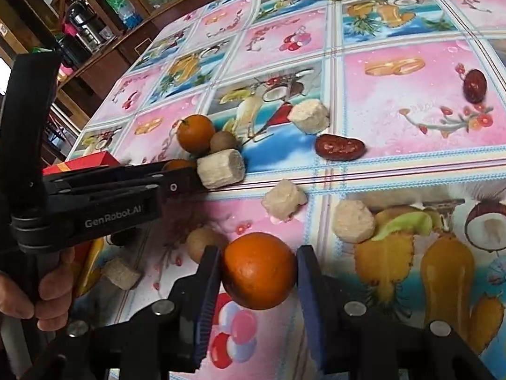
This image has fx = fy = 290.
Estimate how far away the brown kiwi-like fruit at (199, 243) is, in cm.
18.8
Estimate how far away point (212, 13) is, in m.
0.518
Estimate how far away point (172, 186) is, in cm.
18.4
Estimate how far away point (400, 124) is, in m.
0.174
